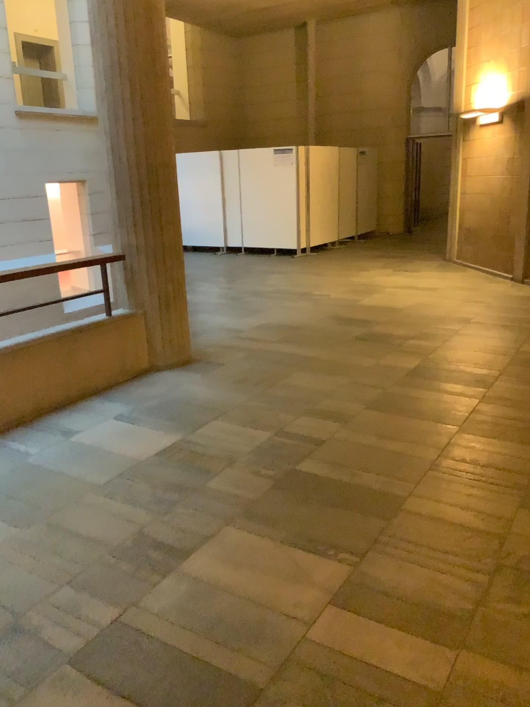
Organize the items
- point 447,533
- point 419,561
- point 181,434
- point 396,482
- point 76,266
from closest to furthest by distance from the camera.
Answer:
1. point 419,561
2. point 447,533
3. point 396,482
4. point 181,434
5. point 76,266

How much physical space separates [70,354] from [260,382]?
134 cm

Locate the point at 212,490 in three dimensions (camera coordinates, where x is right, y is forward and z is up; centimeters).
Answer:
(-26, 294, -66)

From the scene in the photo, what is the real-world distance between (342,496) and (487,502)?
2.11 feet

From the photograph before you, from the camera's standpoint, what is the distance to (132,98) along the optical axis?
13.9 ft

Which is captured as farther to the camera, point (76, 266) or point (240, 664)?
point (76, 266)

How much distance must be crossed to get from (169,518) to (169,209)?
268 centimetres

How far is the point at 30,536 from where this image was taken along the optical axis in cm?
258

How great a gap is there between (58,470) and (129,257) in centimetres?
193

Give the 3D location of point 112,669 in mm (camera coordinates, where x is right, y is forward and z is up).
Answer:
(-469, 1879, -973)

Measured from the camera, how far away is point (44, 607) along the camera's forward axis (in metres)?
2.16

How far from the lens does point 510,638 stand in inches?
76.6

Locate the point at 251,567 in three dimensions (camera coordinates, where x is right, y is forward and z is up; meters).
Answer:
(-0.05, 2.33, -0.82)

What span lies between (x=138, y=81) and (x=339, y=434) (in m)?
2.80

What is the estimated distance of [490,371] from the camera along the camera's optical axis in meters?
4.46

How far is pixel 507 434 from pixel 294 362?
1796 mm

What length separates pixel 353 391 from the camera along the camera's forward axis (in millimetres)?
4150

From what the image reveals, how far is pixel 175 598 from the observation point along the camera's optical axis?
2179 mm

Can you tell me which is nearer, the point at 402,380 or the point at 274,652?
the point at 274,652

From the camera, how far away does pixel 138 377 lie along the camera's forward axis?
15.1 ft

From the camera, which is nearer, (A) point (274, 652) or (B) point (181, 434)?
(A) point (274, 652)

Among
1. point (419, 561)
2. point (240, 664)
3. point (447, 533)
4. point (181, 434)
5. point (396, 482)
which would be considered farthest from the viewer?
point (181, 434)

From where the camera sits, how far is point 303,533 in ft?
8.36
